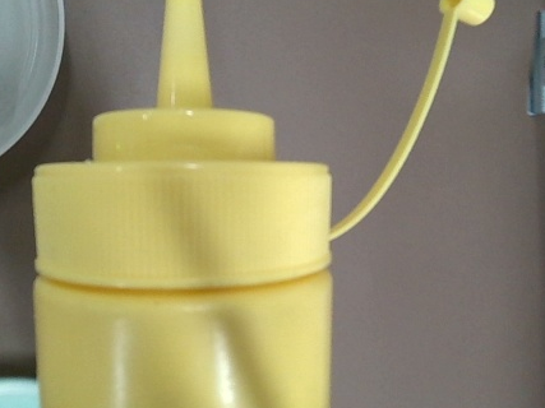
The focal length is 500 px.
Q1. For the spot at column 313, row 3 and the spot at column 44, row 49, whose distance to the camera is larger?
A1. spot at column 313, row 3

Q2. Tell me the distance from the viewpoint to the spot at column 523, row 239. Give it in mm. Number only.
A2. 445

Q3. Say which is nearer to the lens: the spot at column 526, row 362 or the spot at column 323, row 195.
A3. spot at column 323, row 195

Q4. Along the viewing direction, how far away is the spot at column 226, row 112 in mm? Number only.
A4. 87

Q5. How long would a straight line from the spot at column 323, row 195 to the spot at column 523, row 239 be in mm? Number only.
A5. 413

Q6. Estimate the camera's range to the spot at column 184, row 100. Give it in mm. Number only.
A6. 95

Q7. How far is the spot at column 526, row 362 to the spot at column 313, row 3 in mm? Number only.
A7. 377

